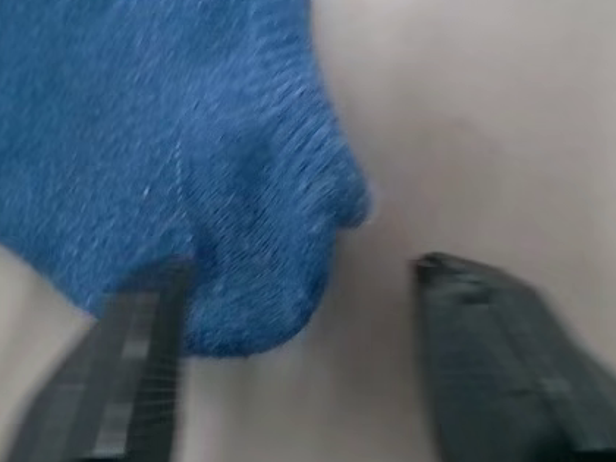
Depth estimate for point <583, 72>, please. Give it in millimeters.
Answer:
114
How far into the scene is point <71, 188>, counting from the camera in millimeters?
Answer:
115
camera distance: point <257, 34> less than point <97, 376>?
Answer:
No
